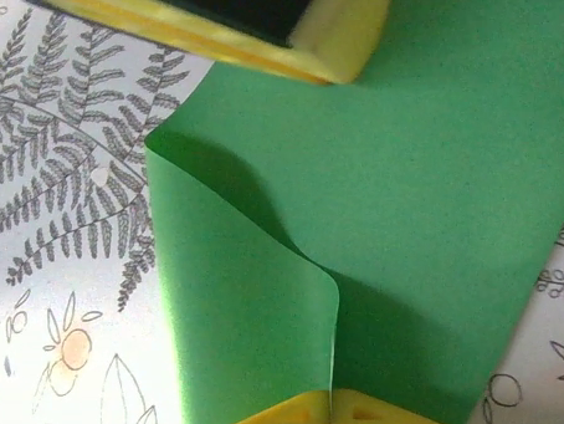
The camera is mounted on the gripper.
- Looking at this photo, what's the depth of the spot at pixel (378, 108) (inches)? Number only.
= 4.2
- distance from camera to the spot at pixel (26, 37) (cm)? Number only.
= 18.3
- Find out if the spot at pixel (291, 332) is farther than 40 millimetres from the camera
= yes
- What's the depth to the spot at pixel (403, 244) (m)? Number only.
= 0.097
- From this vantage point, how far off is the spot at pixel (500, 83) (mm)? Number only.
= 97
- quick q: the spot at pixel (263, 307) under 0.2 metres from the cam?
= yes
